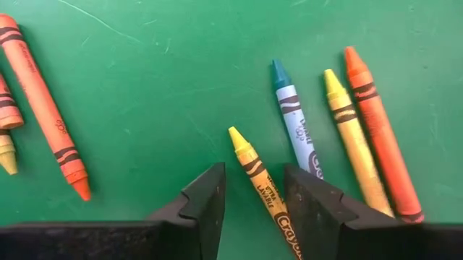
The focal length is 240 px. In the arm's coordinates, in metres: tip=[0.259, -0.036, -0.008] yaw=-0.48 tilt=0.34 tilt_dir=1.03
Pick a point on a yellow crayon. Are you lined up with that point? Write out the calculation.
Yellow crayon: pixel (255, 177)
Spot straight below the gripper: (255, 172)
Offset right in the image ≈ 0.000 m
Offset up in the image ≈ -0.001 m
Image right, in the arm's axes = (cos(yaw), sin(yaw)) = (cos(-0.48), sin(-0.48)) = (0.887, -0.462)
Image up, in the arm's axes = (-sin(yaw), cos(yaw)) = (0.462, 0.887)
Move = offset right · image right + offset up · image up = 0.000 · (0.887, -0.462) + (-0.001) · (0.462, 0.887) = (0.000, -0.001) m
New position = tip + move = (0.259, -0.036) + (0.000, -0.001) = (0.259, -0.037) m
Length of the move = √(0.000² + (-0.001)²) = 0.001 m
Lined up (within 0.02 m)? 0.001 < 0.02, so yes
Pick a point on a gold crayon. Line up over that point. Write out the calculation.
Gold crayon: pixel (349, 137)
Spot straight below the gripper: (255, 172)
Offset right in the image ≈ 0.041 m
Offset up in the image ≈ 0.016 m
Image right, in the arm's axes = (cos(yaw), sin(yaw)) = (cos(-0.48), sin(-0.48)) = (0.887, -0.462)
Image up, in the arm's axes = (-sin(yaw), cos(yaw)) = (0.462, 0.887)
Move = offset right · image right + offset up · image up = 0.041 · (0.887, -0.462) + 0.016 · (0.462, 0.887) = (0.044, -0.005) m
New position = tip + move = (0.259, -0.036) + (0.044, -0.005) = (0.303, -0.041) m
Length of the move = √(0.044² + (-0.005)²) = 0.044 m
Lined up to begin with (within 0.02 m)? 0.044 ≥ 0.02, so no
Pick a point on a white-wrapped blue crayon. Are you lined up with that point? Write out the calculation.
White-wrapped blue crayon: pixel (296, 126)
Spot straight below the gripper: (255, 172)
Offset right in the image ≈ 0.018 m
Offset up in the image ≈ 0.021 m
Image right, in the arm's axes = (cos(yaw), sin(yaw)) = (cos(-0.48), sin(-0.48)) = (0.887, -0.462)
Image up, in the arm's axes = (-sin(yaw), cos(yaw)) = (0.462, 0.887)
Move = offset right · image right + offset up · image up = 0.018 · (0.887, -0.462) + 0.021 · (0.462, 0.887) = (0.026, 0.010) m
New position = tip + move = (0.259, -0.036) + (0.026, 0.010) = (0.285, -0.026) m
Length of the move = √(0.026² + 0.010²) = 0.028 m
Lined up (within 0.02 m)? 0.028 ≥ 0.02, so no
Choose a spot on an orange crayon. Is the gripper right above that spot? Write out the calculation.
Orange crayon: pixel (376, 130)
Spot straight below the gripper: (255, 172)
Offset right in the image ≈ 0.054 m
Offset up in the image ≈ 0.019 m
Image right, in the arm's axes = (cos(yaw), sin(yaw)) = (cos(-0.48), sin(-0.48)) = (0.887, -0.462)
Image up, in the arm's axes = (-sin(yaw), cos(yaw)) = (0.462, 0.887)
Move = offset right · image right + offset up · image up = 0.054 · (0.887, -0.462) + 0.019 · (0.462, 0.887) = (0.057, -0.008) m
New position = tip + move = (0.259, -0.036) + (0.057, -0.008) = (0.316, -0.044) m
Length of the move = √(0.057² + (-0.008)²) = 0.058 m
Lined up (within 0.02 m)? 0.058 ≥ 0.02, so no
